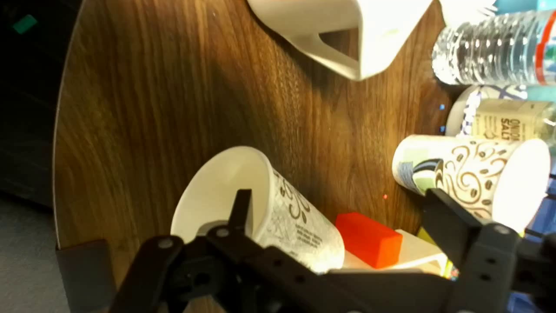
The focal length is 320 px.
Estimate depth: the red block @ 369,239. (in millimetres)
around 289 mm
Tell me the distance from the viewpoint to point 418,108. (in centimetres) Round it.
around 35 cm
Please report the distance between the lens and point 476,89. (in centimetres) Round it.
around 34 cm
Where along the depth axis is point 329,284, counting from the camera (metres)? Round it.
around 0.08 m
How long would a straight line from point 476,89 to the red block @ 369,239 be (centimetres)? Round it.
around 20 cm
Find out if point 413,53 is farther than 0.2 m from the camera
yes
